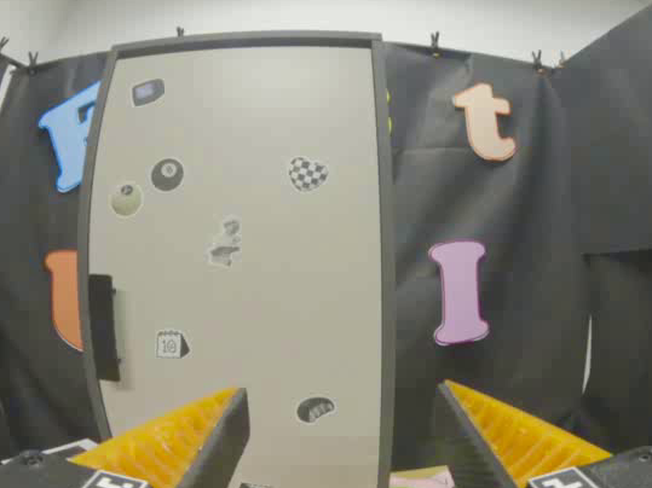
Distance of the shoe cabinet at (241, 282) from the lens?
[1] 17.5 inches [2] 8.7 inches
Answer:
[1]
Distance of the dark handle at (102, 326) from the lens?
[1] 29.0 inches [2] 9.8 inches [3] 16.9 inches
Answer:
[3]
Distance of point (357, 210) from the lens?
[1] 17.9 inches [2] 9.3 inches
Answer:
[1]
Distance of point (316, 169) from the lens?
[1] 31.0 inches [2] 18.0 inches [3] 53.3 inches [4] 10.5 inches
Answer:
[2]
